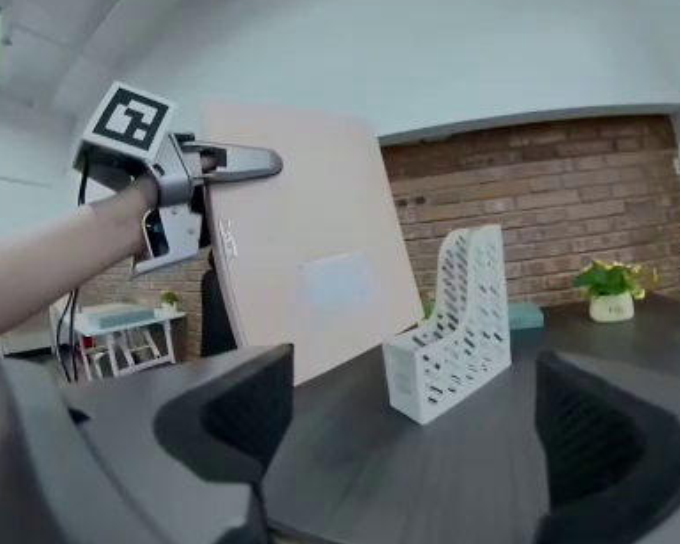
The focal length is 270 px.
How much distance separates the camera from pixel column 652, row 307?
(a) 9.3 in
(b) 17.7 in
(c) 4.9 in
(b) 17.7 in

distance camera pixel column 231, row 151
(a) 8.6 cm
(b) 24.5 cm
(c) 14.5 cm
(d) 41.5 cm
(b) 24.5 cm

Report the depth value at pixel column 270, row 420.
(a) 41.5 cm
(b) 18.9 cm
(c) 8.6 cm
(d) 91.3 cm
(c) 8.6 cm

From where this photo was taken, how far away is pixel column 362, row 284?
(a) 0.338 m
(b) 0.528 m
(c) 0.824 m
(a) 0.338 m

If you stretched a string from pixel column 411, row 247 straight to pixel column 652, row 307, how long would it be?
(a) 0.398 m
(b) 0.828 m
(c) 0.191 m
(b) 0.828 m

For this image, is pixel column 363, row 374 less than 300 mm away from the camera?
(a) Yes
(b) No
(b) No

